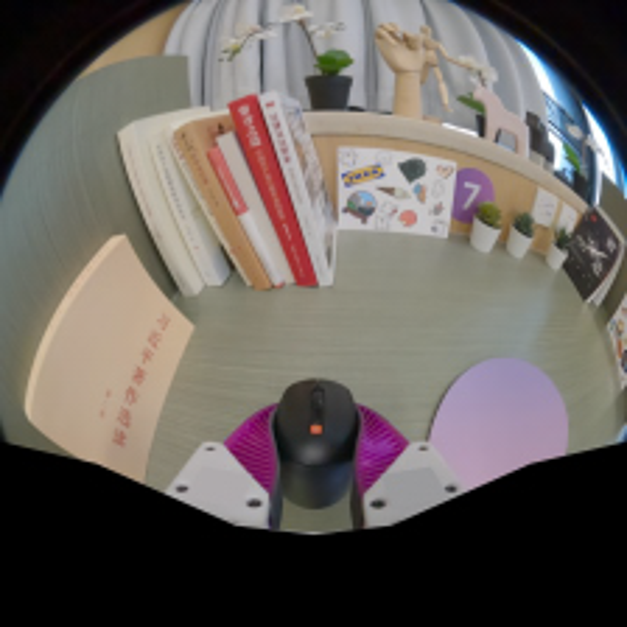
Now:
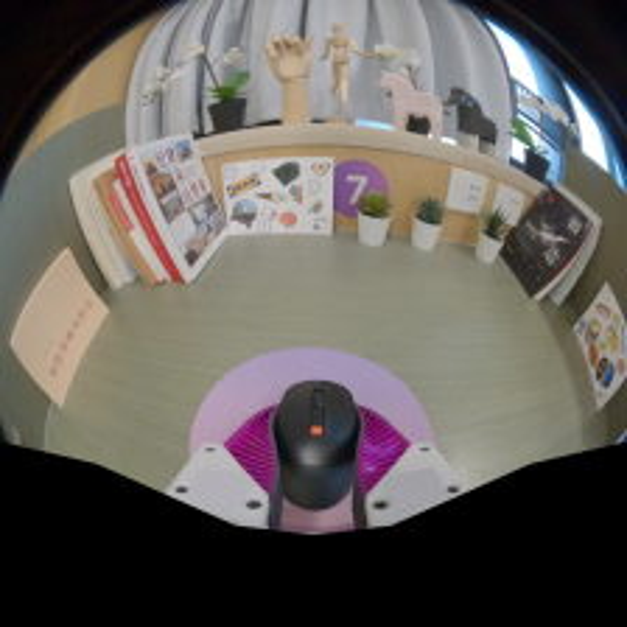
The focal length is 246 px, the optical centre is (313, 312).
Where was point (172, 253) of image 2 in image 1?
[311, 247]
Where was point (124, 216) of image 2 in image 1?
[234, 191]
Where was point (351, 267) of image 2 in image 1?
[482, 274]
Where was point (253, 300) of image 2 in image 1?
[421, 310]
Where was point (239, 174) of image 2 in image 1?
[359, 162]
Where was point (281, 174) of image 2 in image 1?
[407, 170]
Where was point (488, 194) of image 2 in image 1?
[557, 211]
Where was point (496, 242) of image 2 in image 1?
[562, 253]
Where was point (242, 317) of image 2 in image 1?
[421, 331]
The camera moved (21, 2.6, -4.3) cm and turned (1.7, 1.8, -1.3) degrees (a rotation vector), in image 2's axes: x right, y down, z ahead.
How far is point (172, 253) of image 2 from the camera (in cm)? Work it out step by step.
In image 1: (311, 247)
Lens distortion: too large to triangulate
Estimated depth ≈ 32.5 cm
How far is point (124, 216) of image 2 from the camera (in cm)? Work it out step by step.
In image 1: (234, 191)
Lens distortion: too large to triangulate
Estimated depth ≈ 27.3 cm
